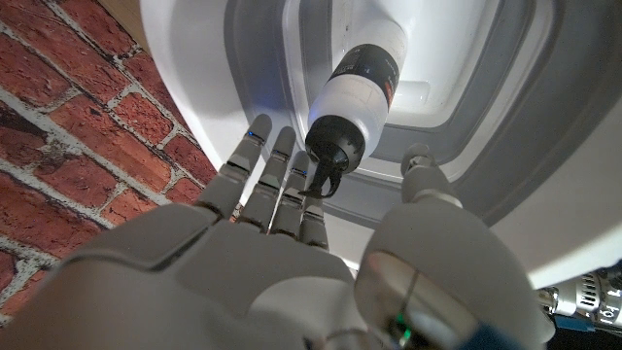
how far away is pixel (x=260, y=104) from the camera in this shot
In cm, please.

That's 19 centimeters.

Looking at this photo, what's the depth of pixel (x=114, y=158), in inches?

It's about 15 inches away.

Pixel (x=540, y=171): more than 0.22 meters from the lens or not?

nope

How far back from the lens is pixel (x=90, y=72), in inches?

Close to 14 inches.

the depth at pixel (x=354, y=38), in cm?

Its depth is about 23 centimeters.

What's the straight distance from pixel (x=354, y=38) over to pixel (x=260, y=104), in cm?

Approximately 13 centimeters.

